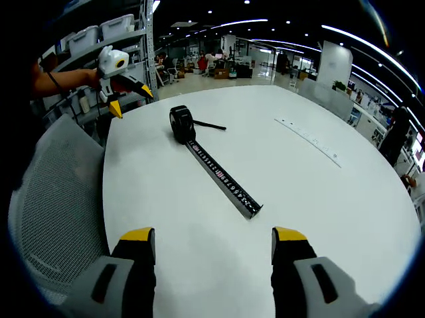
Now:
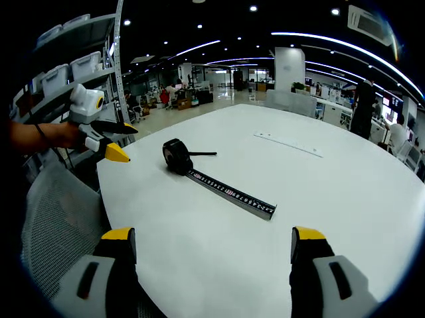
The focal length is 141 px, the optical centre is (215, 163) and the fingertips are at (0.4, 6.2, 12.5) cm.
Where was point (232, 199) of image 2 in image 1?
[219, 182]
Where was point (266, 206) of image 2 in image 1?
[251, 202]
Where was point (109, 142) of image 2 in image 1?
[114, 99]
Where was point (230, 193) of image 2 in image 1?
[220, 175]
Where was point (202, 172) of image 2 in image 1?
[201, 145]
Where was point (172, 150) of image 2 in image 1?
[176, 116]
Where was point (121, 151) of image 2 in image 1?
[118, 109]
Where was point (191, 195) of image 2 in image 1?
[183, 168]
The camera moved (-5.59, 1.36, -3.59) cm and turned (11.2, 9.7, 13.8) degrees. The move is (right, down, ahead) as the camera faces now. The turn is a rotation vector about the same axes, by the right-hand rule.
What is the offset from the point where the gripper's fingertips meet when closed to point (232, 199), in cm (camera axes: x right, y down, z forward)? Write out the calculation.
Match in image 1: (219, 182)
Lens distortion: small
With the camera's turn undone = (219, 182) rotated by (-11.2, -9.7, -13.8) degrees = (203, 213)
Disparity in x = 203 - 232 = -29 px
Pixels from centre = 203 - 215 = -12 px
Depth = (focal length · move right - pixels from centre · move ahead) / disparity = (141 · (-5.59) - (-12) · (-3.59)) / (-29) = (-788.19 - 43.08) / (-29) = -831.27 / (-29) = 28.7 cm
Right of the camera ≈ 3.5 cm
Down from the camera ≈ 7.5 cm
From the fingertips = (right, down, depth) - fingertips = (3.5, 7.5, 28.7) - (0.4, 6.2, 12.5) = (3.1, 1.3, 16.2) cm
If I closed now, would that point be between the fingertips? no
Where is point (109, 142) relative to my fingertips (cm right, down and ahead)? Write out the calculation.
Match in image 1: (114, 99)
Lens distortion: too large to triangulate
Estimated depth ≈ 20.6 cm
Right of the camera ≈ -19.8 cm
Down from the camera ≈ -4.0 cm
From the fingertips = (right, down, depth) - fingertips = (-19.8, -4.0, 20.6) - (0.4, 6.2, 12.5) = (-20.2, -10.2, 8.1) cm
If I closed now, would that point be between the fingertips? no
